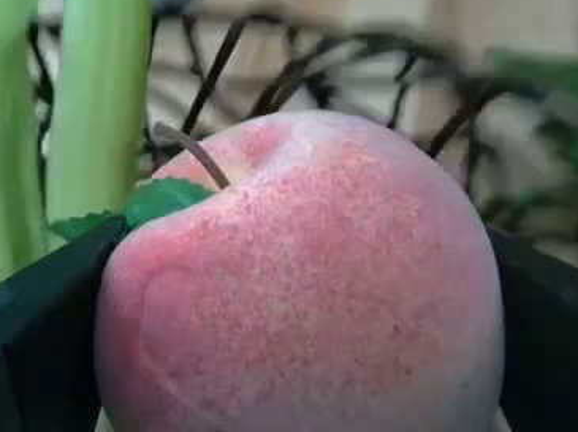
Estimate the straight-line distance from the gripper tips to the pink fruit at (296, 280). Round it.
0.04 m
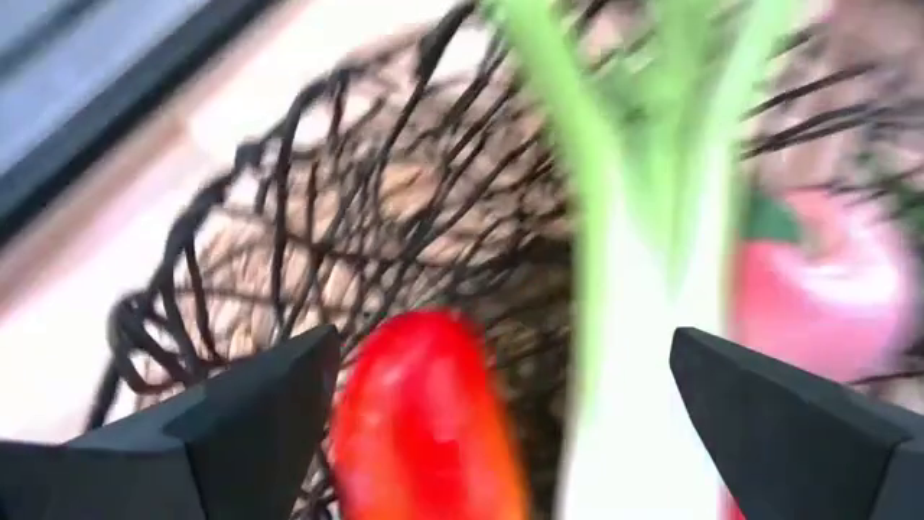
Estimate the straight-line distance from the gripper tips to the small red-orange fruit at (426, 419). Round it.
0.06 m
